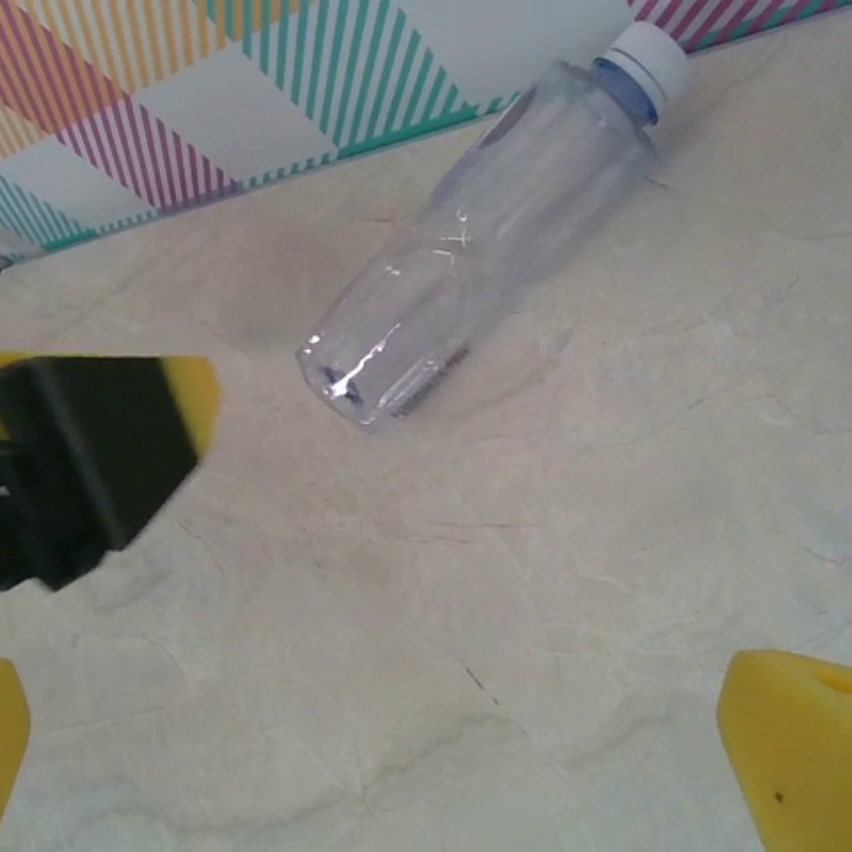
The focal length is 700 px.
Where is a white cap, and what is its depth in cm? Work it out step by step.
Location: (645, 52)
Endpoints: (635, 80), (675, 41)
Size in the image = √((675 − 635)² + (80 − 41)²) = 56 px
Physical size ≈ 2.2 cm
Distance = focal length × physical size ÷ size in the image = 700 × 2.2 ÷ 56 = 27.5 cm
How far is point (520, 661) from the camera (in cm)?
25.2
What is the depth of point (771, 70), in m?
0.260
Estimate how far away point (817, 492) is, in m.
0.213
